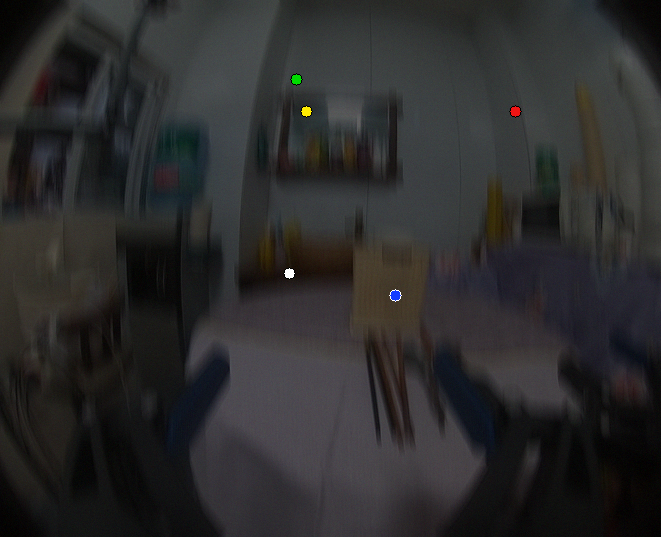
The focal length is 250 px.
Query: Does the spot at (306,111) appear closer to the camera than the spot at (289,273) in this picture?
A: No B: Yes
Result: A
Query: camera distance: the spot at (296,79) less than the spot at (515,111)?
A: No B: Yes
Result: A
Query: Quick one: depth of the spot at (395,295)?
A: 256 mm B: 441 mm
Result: B
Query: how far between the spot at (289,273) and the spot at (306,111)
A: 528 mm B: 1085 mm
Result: B
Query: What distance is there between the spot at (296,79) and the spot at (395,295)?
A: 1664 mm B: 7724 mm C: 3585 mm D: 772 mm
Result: A
